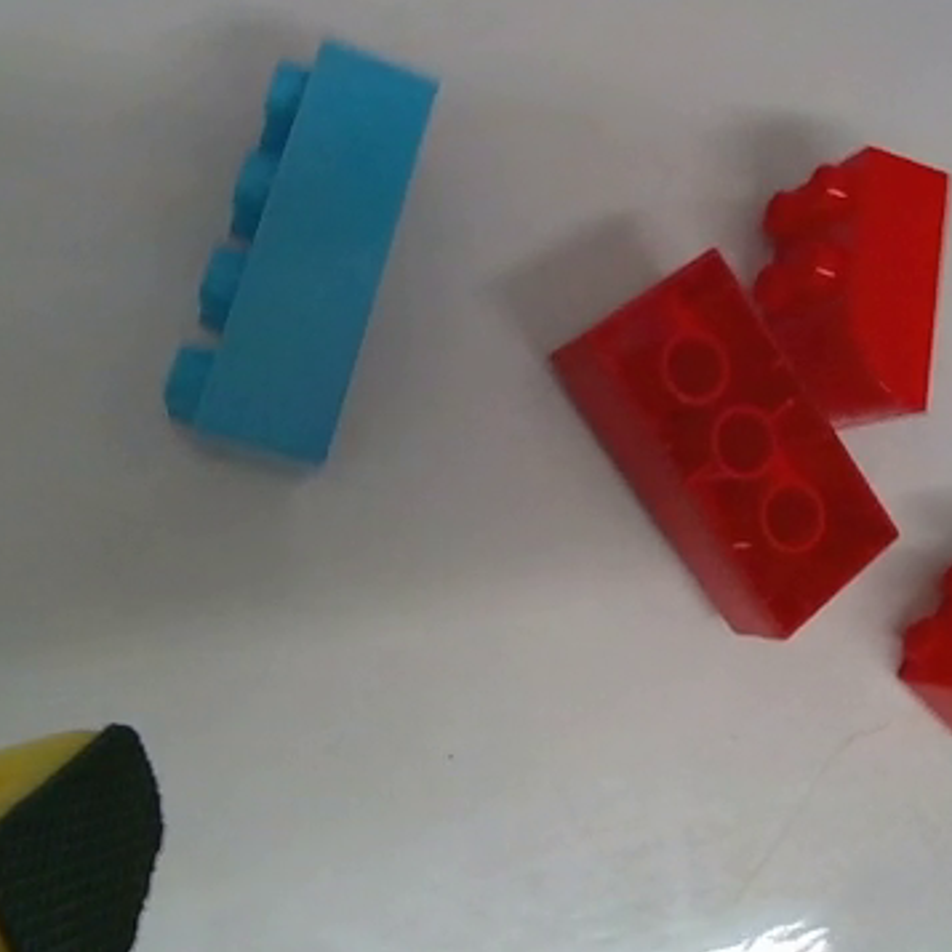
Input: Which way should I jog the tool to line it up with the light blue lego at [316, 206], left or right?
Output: left
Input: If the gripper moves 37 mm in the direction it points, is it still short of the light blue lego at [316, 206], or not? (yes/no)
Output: Yes.
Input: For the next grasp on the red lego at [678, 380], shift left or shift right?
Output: right
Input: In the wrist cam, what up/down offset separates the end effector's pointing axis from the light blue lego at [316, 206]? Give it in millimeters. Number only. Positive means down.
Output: -29
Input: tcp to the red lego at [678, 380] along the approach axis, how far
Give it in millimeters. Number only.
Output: 97
